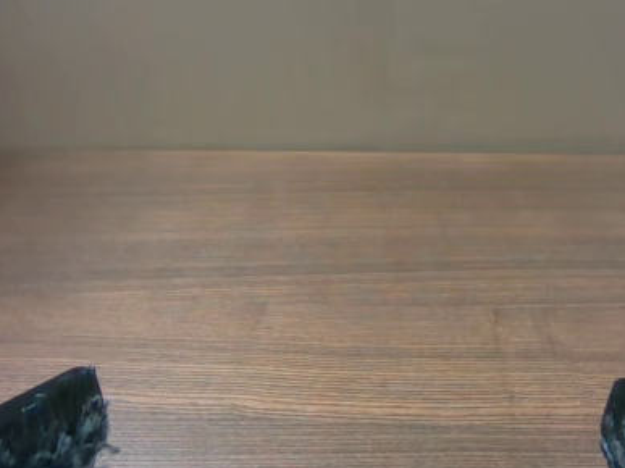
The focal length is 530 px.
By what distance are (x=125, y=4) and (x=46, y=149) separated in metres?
0.214

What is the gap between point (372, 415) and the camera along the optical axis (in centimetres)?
29.9

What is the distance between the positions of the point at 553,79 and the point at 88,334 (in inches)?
20.37

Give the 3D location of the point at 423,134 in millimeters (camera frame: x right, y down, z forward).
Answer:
(133, -118, 608)

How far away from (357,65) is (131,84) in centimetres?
26.4

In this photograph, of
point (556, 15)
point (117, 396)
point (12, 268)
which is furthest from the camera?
point (556, 15)

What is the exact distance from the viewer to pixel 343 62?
576 millimetres

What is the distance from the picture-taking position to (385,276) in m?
0.408

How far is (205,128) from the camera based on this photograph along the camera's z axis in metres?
0.638

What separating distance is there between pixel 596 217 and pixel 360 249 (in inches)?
8.91

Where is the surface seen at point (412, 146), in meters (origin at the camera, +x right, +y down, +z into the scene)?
(0.121, -0.106, 0.617)

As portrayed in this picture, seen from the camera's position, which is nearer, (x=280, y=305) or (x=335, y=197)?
(x=280, y=305)

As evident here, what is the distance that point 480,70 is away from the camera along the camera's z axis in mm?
561

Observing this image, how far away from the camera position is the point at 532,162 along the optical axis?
1.882 ft

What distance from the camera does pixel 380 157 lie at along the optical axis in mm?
601

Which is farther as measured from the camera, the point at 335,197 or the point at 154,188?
the point at 154,188

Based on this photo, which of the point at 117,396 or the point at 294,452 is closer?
the point at 294,452

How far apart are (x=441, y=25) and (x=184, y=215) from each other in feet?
1.088

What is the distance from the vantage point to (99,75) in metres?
0.619

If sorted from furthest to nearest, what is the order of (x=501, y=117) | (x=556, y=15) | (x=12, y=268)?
(x=501, y=117)
(x=556, y=15)
(x=12, y=268)

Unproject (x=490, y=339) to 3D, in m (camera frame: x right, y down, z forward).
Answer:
(0.119, 0.070, 0.341)

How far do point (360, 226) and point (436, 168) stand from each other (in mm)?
149

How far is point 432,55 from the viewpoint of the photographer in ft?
1.836
